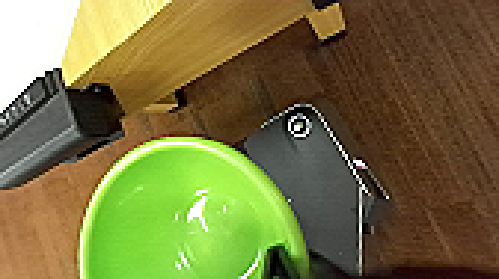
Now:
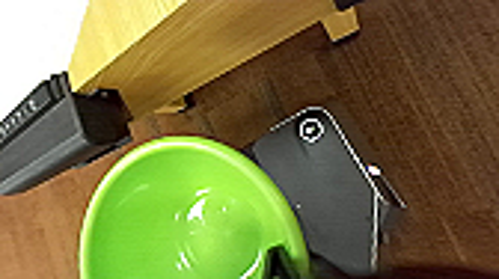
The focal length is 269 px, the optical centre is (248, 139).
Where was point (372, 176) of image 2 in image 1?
[358, 169]
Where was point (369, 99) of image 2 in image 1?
[357, 96]
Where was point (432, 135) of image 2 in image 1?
[416, 130]
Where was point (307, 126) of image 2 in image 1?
[295, 122]
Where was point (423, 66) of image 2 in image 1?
[407, 63]
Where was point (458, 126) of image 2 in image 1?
[441, 121]
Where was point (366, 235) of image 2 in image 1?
[353, 226]
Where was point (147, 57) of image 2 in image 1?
[137, 57]
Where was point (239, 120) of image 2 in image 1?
[230, 117]
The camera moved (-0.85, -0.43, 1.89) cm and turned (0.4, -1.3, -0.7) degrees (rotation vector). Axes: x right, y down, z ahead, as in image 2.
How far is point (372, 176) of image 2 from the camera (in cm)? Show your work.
In image 1: (358, 169)
Lens distortion: small
Without the rotation = (358, 169) rotated by (-0.4, 1.3, 0.7) degrees = (365, 173)
Shift in x = 365 - 372 = -7 px, too small to triangulate
Estimated depth ≈ 60.1 cm
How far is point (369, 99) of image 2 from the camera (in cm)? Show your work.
In image 1: (357, 96)
Lens distortion: small
Without the rotation = (357, 96) rotated by (-0.4, 1.3, 0.7) degrees = (365, 99)
Shift in x = 365 - 369 = -4 px, too small to triangulate
Estimated depth ≈ 83.7 cm
